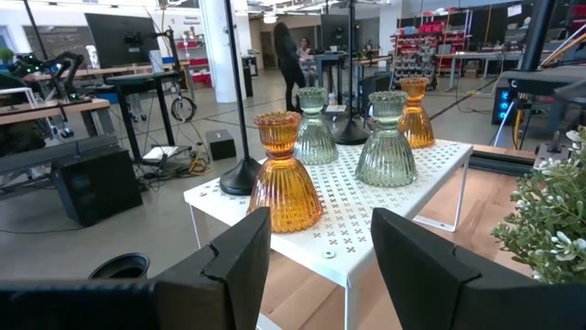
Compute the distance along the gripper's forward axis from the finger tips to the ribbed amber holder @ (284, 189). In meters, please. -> 0.134 meters
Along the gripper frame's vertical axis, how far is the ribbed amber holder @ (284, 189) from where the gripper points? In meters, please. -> down: 0.048 meters
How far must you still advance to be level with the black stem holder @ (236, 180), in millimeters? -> 207 millimeters
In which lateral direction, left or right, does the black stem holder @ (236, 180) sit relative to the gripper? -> left
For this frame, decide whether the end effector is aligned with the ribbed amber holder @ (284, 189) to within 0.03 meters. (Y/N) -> N
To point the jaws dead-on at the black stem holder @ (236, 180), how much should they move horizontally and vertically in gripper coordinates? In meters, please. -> left: 0.076 meters and down: 0.070 meters
